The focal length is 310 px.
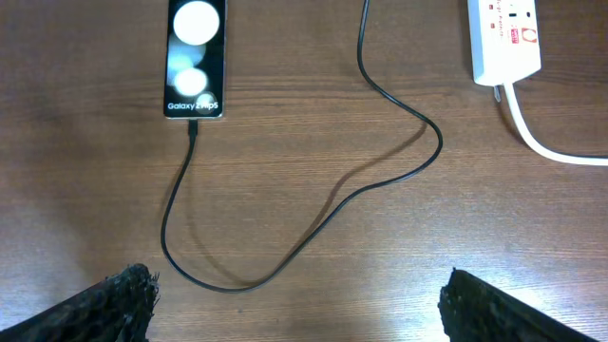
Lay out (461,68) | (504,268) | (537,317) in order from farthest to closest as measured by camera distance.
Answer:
(461,68) → (504,268) → (537,317)

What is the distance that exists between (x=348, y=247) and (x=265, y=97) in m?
0.199

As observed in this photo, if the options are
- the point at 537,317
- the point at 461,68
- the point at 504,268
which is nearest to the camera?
the point at 537,317

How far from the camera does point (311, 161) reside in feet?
1.173

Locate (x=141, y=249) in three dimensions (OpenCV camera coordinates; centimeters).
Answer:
(-18.3, 9.0, 35.1)

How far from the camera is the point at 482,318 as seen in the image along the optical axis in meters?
0.077

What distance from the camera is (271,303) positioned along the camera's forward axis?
1.114 feet

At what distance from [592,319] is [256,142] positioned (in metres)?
0.414

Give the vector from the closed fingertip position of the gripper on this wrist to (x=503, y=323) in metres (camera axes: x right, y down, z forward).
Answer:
(0.046, 0.000, -0.026)

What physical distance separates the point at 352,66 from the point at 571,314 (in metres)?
0.364

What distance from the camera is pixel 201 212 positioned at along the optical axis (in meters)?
0.354

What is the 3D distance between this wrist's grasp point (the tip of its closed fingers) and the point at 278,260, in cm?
26.0

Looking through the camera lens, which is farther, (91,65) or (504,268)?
(91,65)

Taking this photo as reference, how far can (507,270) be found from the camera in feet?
1.105

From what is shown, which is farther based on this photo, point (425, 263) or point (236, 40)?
point (236, 40)

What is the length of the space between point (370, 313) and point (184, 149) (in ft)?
0.922

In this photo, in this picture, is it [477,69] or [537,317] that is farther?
[477,69]

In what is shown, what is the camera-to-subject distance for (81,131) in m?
0.370

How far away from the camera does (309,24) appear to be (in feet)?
1.242

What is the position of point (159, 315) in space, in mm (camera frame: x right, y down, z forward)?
(-159, 163, 342)

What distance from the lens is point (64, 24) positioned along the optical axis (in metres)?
0.389

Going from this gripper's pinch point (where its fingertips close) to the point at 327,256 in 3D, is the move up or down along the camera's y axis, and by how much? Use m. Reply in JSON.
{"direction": "down", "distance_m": 0.062}

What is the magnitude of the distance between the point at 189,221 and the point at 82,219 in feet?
0.419

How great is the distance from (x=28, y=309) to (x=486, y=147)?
555 mm

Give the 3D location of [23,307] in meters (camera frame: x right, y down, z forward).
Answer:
(-0.315, 0.155, 0.347)

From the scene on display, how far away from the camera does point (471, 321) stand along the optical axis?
8.1cm

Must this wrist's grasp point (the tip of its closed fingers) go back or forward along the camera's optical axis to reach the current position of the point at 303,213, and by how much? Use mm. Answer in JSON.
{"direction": "forward", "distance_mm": 256}
